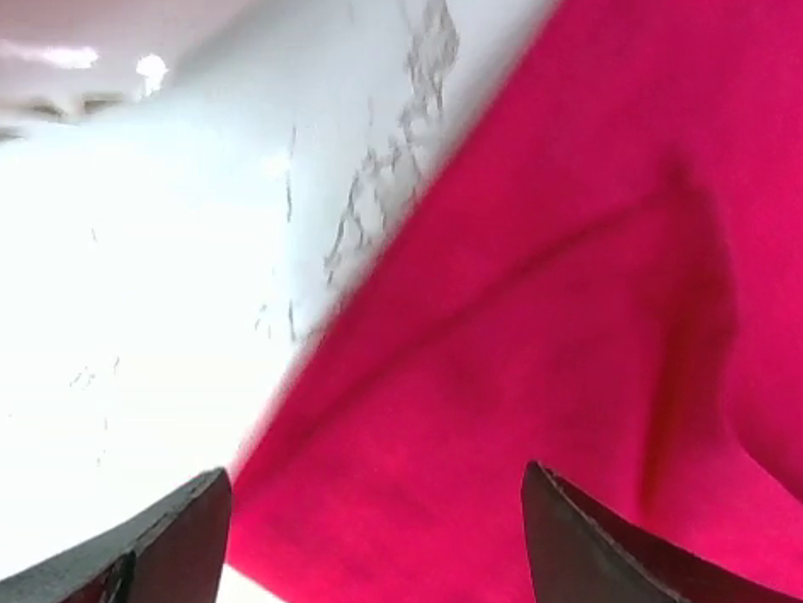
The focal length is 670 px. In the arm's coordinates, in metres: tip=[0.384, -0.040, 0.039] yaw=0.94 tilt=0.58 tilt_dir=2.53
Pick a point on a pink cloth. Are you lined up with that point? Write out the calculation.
Pink cloth: pixel (645, 292)
Going straight down, the gripper lands at: (372, 416)
Offset right in the image: about 0.067 m
Offset up in the image: about 0.033 m
Image right, in the arm's axes = (cos(yaw), sin(yaw)) = (cos(0.94), sin(0.94)) = (0.590, 0.808)
Image up, in the arm's axes = (-sin(yaw), cos(yaw)) = (-0.808, 0.590)
Move = offset right * image right + offset up * image up = 0.067 * (0.590, 0.808) + 0.033 * (-0.808, 0.590) = (0.013, 0.074) m
Goal = tip + move = (0.384, -0.040) + (0.013, 0.074) = (0.397, 0.034) m
Distance to move = sqrt(0.013^2 + 0.074^2) = 0.075 m
Lined up (within 0.02 m)? 0.075 >= 0.02, so no
